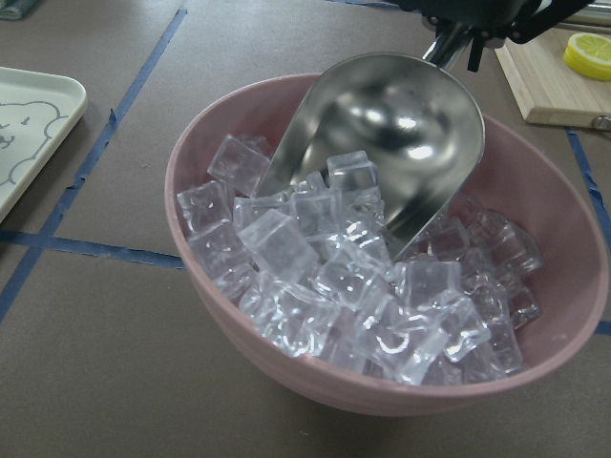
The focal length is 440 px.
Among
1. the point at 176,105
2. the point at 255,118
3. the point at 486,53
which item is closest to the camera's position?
the point at 255,118

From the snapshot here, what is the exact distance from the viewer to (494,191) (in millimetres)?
258

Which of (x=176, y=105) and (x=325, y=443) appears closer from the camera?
(x=325, y=443)

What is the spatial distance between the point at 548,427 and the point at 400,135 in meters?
0.179

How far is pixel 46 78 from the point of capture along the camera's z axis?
0.378m

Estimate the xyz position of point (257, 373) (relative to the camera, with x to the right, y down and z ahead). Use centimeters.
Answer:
(-2.7, 7.9, 24.8)

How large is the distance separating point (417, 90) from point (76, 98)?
0.942 ft

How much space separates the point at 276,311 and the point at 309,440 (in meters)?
0.086

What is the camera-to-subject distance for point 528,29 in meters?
0.262

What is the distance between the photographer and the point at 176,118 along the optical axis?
375 millimetres

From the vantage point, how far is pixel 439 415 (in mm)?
242

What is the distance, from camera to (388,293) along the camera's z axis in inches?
7.90

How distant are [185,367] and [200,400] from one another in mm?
21

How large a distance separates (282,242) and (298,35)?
339 millimetres

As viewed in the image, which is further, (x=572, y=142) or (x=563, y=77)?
(x=563, y=77)

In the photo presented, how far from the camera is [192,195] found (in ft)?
0.721

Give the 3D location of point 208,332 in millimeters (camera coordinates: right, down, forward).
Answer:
(-57, 59, 261)

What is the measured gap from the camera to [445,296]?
20.1cm

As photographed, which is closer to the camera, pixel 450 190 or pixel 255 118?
pixel 450 190

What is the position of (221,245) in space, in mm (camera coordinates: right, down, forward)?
(-40, 7, 210)

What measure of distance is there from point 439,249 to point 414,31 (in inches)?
14.01

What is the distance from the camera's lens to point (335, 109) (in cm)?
24.2

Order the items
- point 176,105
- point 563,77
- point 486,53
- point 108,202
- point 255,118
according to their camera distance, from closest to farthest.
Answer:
point 255,118 → point 108,202 → point 176,105 → point 563,77 → point 486,53
